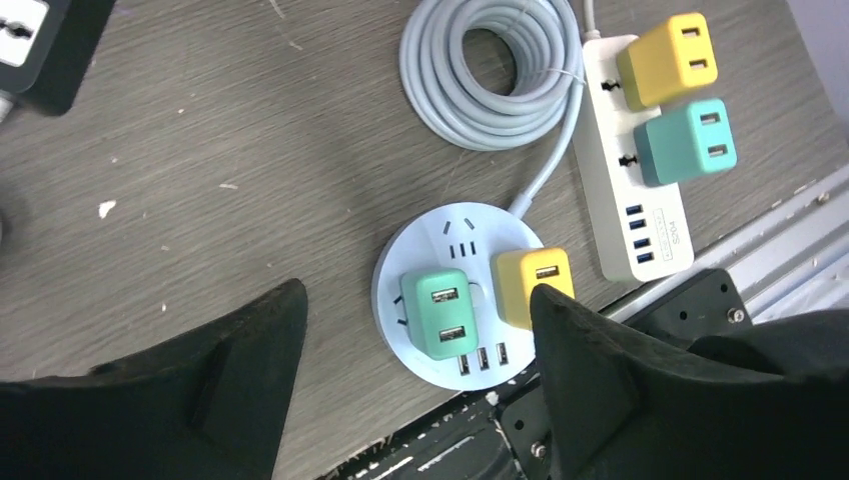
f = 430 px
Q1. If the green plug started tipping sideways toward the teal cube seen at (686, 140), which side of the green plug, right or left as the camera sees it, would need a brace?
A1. Right.

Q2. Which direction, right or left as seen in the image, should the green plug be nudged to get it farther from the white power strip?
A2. Left.

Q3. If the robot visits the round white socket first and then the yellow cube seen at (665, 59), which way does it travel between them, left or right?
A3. Right.

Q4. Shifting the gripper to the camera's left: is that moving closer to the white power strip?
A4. No.

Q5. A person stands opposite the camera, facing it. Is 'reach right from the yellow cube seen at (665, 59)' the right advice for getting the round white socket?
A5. Yes.

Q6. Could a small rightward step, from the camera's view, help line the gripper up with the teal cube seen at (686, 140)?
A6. Yes.

